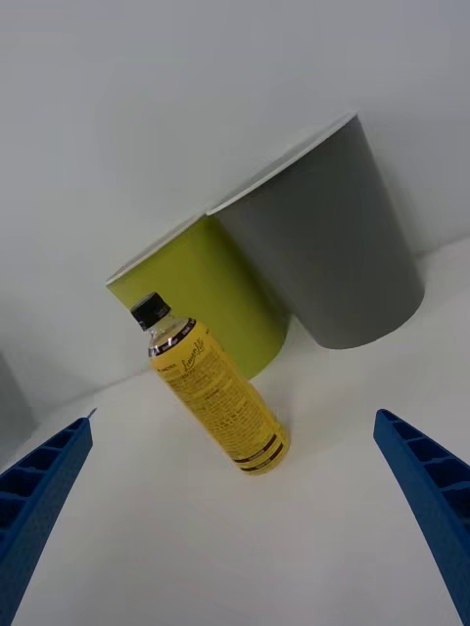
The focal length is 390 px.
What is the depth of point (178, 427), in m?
0.567
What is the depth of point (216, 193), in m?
0.594
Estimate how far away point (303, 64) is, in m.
0.470
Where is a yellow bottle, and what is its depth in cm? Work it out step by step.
Pixel: (216, 396)
Endpoints: (142, 301), (275, 467)
Size in the image = √((275 - 142)² + (467 - 301)²) = 213 px
Physical size ≈ 20.8 cm
Depth = focal length × physical size / size in the image = 390 × 20.8 / 213 = 38.1 cm
